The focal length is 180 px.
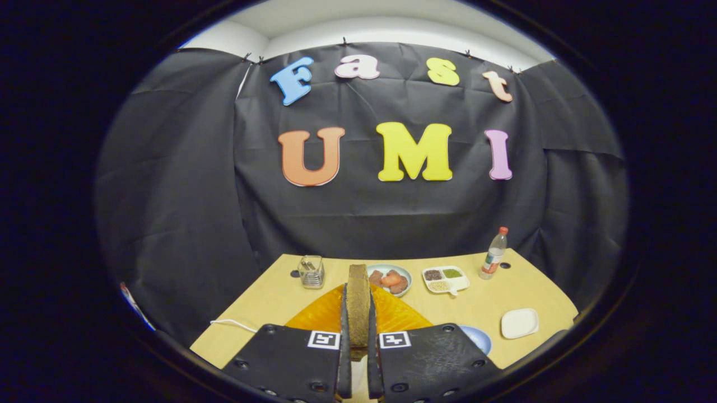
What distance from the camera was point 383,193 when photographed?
809 millimetres

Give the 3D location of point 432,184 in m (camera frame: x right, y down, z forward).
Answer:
(0.320, -0.110, 0.800)

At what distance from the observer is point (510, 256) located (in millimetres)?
627

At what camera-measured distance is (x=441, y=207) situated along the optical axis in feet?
2.669

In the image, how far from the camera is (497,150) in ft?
2.345

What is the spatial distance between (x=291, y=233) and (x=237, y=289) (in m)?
0.479

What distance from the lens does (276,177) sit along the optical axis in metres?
0.773

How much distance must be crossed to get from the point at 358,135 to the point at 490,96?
84.9 cm

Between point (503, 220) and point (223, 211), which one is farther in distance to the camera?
point (503, 220)

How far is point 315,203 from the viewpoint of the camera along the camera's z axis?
2.644 feet

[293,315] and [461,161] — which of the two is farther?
[461,161]

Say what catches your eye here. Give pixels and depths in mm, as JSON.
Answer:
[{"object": "table", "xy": [493, 305], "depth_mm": 364}, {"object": "orange plate", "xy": [313, 316], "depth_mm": 85}]

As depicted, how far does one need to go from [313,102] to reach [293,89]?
6.59 inches

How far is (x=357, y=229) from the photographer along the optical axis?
0.833 metres

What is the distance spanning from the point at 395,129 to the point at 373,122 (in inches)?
4.29

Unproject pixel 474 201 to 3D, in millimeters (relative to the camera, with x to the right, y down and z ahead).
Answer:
(564, -22, 799)

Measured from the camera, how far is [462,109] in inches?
27.41

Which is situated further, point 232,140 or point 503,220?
point 503,220
